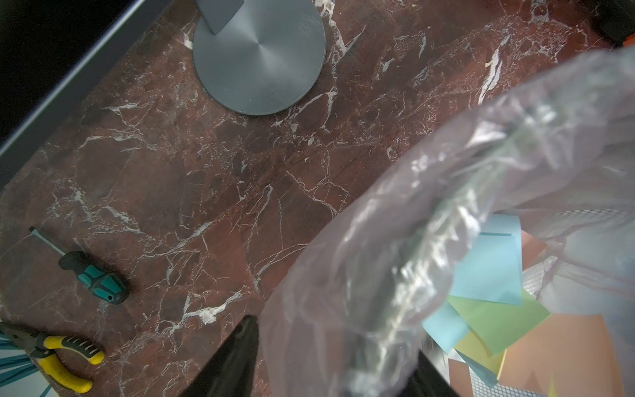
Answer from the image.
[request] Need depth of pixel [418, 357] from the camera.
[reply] Depth: 6.9 cm.
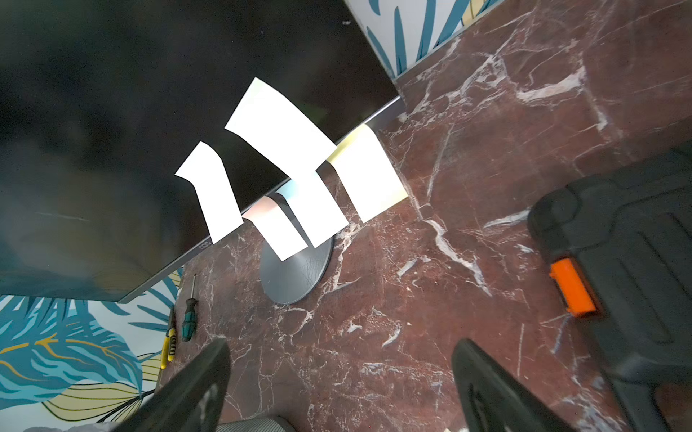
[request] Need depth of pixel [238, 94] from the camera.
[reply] Depth: 17.5 cm.
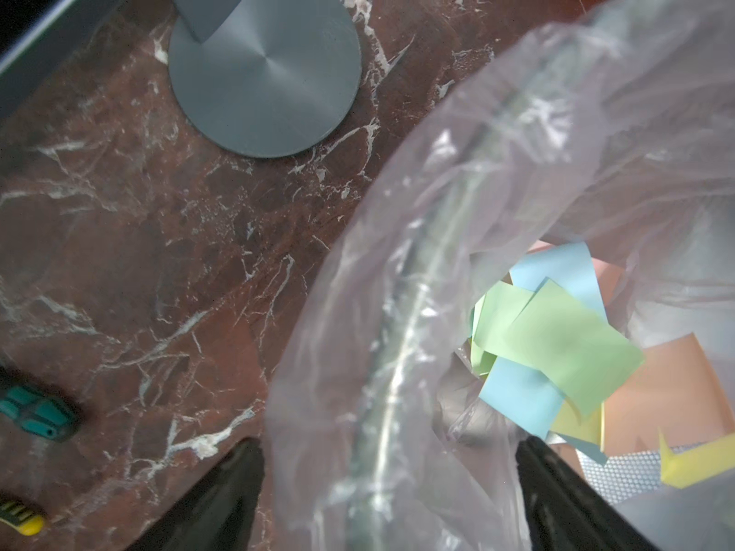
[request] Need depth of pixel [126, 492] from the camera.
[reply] Depth: 31.7 cm.
